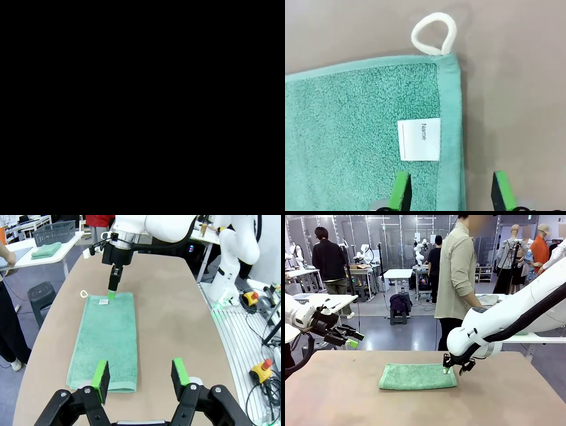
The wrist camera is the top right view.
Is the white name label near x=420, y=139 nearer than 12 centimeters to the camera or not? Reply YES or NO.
NO
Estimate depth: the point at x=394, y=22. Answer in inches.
about 6.7 inches
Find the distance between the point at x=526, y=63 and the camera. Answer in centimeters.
about 14.4 centimeters
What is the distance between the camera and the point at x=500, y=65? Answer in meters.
about 0.150 meters
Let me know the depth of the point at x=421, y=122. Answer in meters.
about 0.165 meters
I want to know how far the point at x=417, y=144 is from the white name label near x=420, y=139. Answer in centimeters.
about 0.4 centimeters
